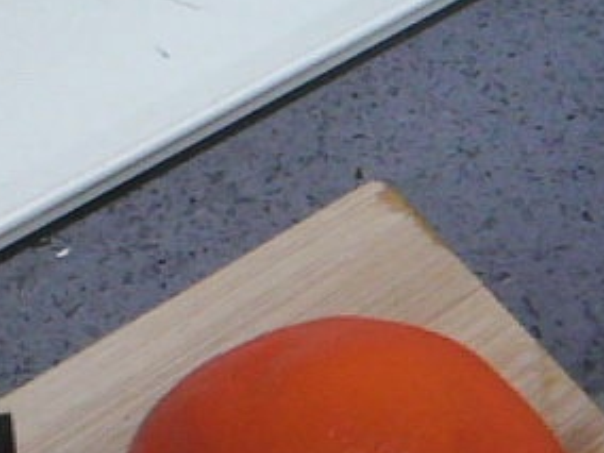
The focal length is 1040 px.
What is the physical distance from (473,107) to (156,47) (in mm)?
80

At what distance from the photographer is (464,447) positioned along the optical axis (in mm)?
132

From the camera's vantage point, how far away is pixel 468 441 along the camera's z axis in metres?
0.133

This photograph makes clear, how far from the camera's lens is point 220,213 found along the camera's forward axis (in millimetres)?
234

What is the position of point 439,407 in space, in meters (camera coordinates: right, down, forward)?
(0.018, 0.023, 0.135)

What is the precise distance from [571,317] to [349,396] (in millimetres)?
97

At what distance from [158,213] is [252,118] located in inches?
1.37

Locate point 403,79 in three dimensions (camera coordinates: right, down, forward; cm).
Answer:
(2.5, -3.6, 25.8)

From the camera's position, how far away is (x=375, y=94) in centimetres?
25.5

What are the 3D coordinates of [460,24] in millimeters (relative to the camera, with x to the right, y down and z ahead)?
(41, -52, 268)

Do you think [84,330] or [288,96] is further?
[288,96]

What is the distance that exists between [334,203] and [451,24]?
0.077m

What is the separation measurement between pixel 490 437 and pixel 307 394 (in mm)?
24

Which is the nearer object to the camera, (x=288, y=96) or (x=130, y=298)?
(x=130, y=298)

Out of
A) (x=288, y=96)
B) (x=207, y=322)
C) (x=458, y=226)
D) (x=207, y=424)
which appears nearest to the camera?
(x=207, y=424)

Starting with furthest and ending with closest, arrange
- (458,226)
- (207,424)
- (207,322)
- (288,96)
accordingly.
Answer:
(288,96)
(458,226)
(207,322)
(207,424)

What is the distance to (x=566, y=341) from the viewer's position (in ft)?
0.705

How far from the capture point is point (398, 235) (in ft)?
0.694

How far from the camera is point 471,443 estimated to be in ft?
0.435

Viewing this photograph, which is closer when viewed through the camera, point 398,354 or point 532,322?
point 398,354

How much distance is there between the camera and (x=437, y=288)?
0.205 metres

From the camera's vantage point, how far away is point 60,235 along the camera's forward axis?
230 millimetres

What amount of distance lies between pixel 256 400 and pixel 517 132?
0.432 feet
